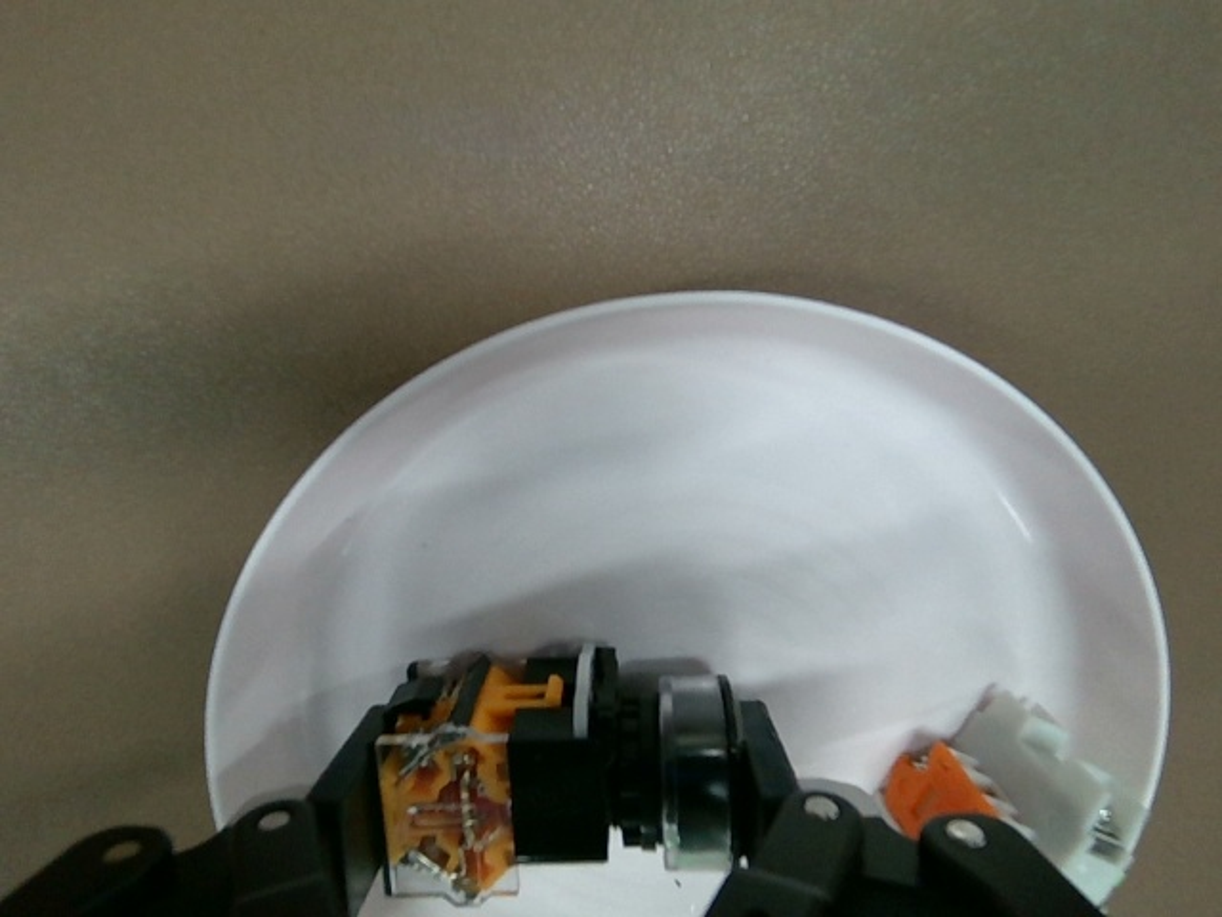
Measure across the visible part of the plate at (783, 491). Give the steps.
Actual span ≈ 16.0 cm
Edges: (247, 563), (1137, 541)
Apparent span = √((1137 − 247)² + (563 − 541)²) = 890 px
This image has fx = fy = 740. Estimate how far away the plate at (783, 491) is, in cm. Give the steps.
Distance = focal length × actual span / apparent span = 740 × 16.0 / 890 = 13.3 cm
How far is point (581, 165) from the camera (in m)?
0.132
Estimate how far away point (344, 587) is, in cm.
14.4
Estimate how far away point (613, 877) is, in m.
0.169
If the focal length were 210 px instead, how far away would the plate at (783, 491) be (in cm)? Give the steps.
Distance = focal length × actual span / apparent span = 210 × 16.0 / 890 = 3.8 cm
